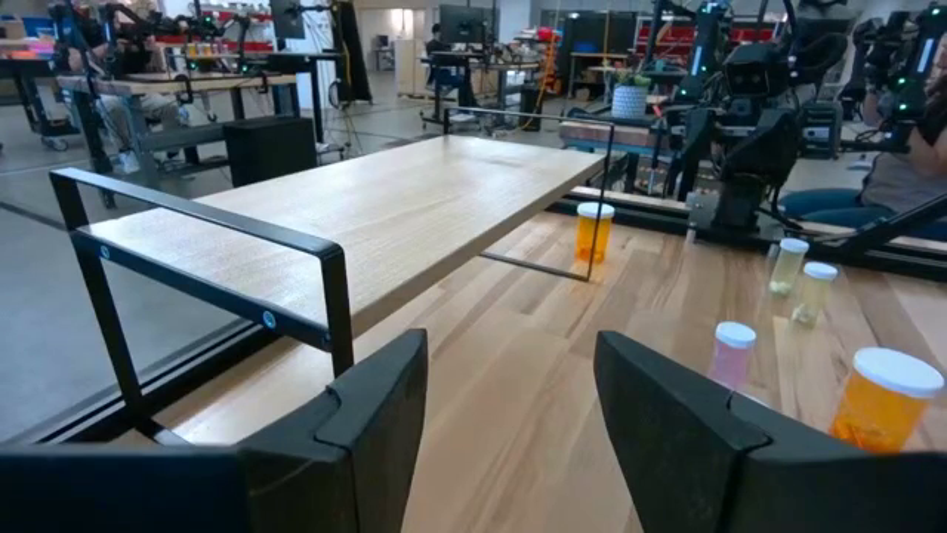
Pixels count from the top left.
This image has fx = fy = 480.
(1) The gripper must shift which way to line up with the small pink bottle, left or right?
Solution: right
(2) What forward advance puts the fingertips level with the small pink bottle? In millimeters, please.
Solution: roughly 214 millimeters
